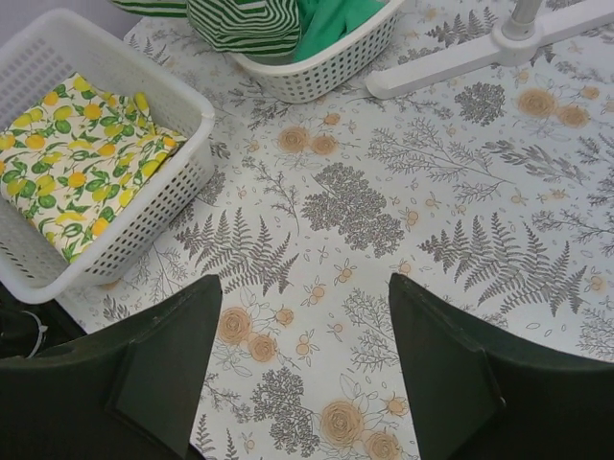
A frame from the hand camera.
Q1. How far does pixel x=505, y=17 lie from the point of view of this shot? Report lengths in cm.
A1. 44.5 centimetres

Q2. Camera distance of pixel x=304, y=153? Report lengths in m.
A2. 0.467 metres

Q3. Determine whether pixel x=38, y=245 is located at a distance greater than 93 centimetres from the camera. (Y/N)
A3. N

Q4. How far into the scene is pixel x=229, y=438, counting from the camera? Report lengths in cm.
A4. 36.8 centimetres

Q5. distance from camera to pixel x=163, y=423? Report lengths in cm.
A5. 9.3 centimetres

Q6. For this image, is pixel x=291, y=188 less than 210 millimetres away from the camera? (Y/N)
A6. N

